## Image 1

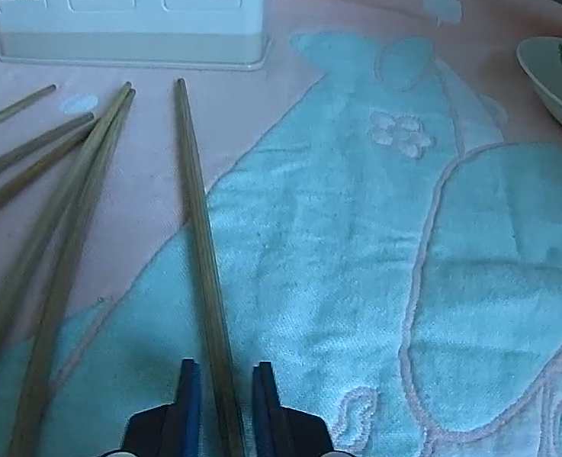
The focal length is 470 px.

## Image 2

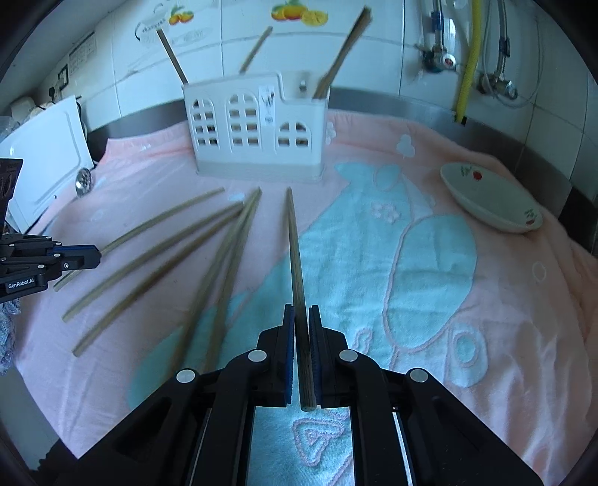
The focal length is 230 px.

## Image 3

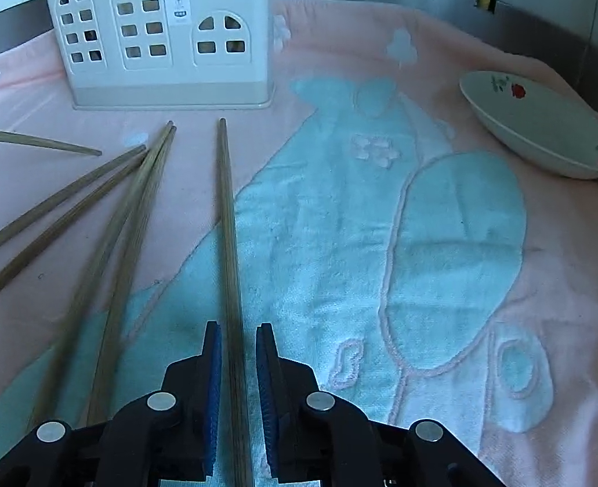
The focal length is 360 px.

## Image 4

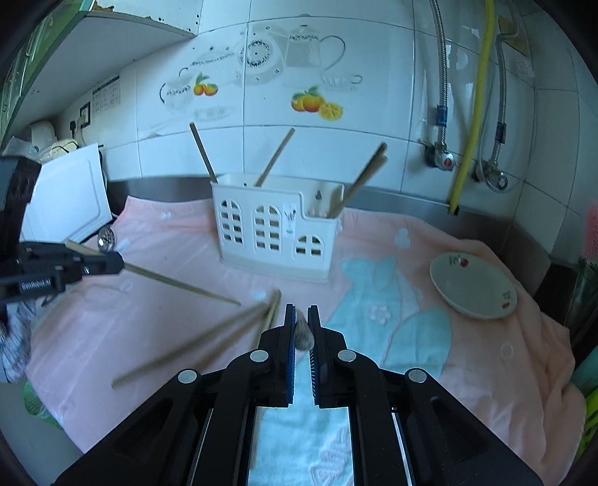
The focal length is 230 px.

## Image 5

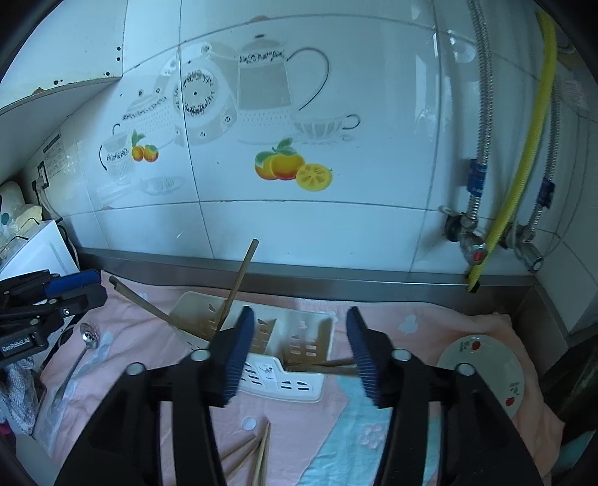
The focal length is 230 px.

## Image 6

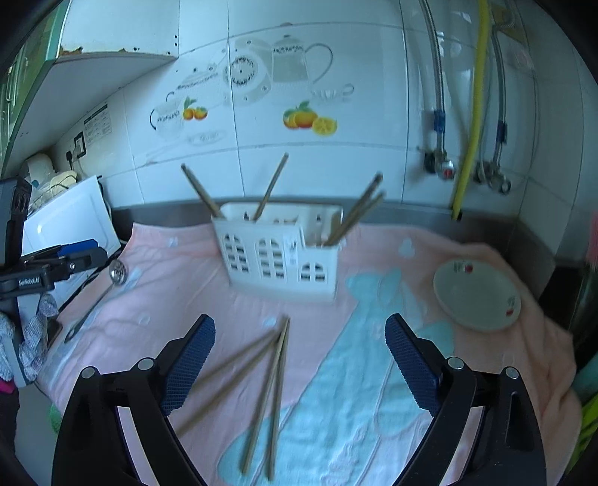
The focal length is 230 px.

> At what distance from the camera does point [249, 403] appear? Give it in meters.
Approximately 0.233 m
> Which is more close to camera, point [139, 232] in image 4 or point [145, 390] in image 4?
Point [145, 390] in image 4
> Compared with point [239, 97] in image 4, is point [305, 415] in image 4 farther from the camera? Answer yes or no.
No
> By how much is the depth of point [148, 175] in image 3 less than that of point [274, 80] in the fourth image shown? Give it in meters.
0.150 m
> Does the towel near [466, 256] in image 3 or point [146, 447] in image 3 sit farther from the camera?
The towel near [466, 256] in image 3
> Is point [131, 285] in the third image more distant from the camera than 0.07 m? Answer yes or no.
Yes
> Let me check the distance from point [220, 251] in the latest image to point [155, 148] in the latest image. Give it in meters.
Approximately 0.314 m
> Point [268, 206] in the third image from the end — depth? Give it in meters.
Approximately 0.306 m
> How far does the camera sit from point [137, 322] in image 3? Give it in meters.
Approximately 0.137 m
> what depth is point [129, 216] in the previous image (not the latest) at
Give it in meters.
Approximately 0.362 m
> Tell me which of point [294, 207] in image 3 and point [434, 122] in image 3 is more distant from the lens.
Point [434, 122] in image 3
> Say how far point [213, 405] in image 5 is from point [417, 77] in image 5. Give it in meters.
Approximately 0.325 m
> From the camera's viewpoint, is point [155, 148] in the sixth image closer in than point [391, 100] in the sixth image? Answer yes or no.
No
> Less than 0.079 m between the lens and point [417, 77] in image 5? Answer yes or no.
No
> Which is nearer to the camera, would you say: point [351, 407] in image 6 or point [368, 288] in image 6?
Point [351, 407] in image 6
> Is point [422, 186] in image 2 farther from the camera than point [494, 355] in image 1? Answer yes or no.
Yes
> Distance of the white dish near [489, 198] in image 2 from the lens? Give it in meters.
Approximately 0.265 m
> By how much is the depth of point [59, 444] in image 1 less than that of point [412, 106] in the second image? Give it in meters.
0.190 m
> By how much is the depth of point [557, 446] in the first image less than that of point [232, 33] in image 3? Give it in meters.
0.106 m
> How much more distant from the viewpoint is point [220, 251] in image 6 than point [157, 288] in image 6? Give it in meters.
Approximately 0.091 m
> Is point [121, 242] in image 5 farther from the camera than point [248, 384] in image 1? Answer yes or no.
Yes
